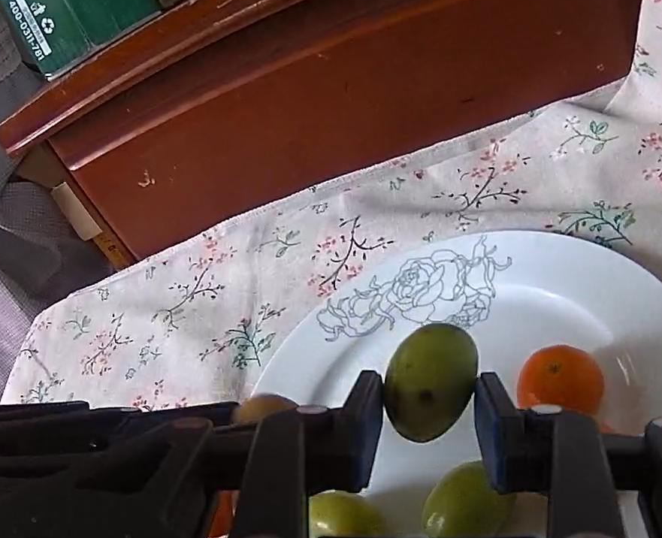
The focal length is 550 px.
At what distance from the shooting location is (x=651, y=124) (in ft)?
0.921

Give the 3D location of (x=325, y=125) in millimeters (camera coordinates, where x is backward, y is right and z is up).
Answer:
(-356, -5, 93)

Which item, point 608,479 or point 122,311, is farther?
point 122,311

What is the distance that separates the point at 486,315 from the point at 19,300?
0.535 metres

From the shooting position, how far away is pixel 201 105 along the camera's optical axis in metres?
0.350

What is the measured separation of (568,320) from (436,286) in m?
0.070

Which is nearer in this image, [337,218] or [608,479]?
[608,479]

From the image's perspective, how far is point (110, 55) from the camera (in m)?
0.312

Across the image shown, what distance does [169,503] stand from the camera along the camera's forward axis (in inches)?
2.70

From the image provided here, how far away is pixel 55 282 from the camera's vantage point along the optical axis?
620mm

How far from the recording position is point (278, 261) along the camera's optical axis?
35.9 centimetres

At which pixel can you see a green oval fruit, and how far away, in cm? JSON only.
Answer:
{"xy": [431, 384], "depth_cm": 13.7}

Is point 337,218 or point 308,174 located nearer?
point 337,218

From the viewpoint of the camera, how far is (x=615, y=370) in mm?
200

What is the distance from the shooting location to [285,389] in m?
0.269

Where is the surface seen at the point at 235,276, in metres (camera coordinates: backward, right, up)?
(-0.374, -0.065, -0.005)

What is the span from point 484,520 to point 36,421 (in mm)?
165

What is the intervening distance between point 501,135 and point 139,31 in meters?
0.238

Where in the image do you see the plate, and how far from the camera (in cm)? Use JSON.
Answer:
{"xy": [621, 320], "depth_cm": 21.1}
